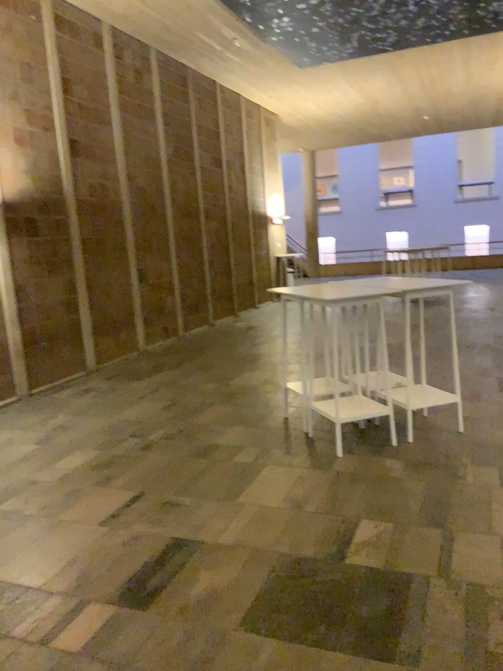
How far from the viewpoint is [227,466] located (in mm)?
4035

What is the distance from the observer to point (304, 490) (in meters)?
3.56

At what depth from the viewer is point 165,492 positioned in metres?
3.67

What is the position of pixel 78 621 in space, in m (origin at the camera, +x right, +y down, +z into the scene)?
(-0.76, 1.29, 2.45)

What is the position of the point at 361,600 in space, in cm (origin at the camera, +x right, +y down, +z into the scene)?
(49, 120, 245)

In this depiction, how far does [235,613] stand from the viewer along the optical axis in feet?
7.94

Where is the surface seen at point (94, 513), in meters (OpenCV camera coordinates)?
(-0.97, 1.15, 3.44)

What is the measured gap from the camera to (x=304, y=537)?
9.82 ft

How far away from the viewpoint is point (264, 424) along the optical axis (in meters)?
4.81

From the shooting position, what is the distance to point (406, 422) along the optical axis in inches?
180

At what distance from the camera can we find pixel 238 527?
3162mm

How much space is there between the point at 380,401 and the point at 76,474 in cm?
243

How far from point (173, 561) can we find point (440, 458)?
204 cm

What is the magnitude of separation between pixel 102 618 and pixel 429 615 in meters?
1.41

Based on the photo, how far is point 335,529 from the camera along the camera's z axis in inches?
120

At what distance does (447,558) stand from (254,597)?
967mm
